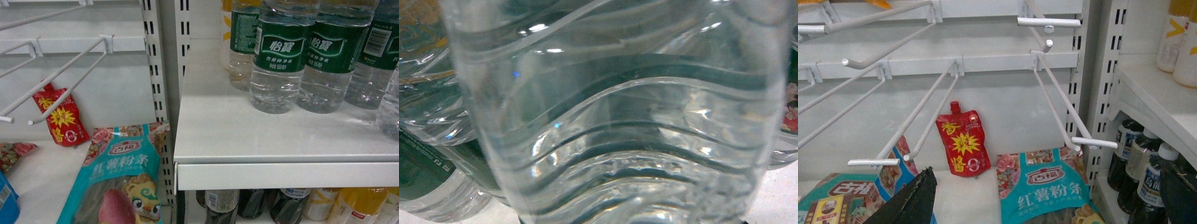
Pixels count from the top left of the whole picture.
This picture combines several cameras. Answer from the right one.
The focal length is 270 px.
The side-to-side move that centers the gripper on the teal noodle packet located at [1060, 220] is 5.6 cm right.
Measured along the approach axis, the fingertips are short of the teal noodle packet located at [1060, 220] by 23.2 cm.
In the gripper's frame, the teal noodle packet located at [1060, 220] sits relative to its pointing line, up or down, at 30.6 cm down.
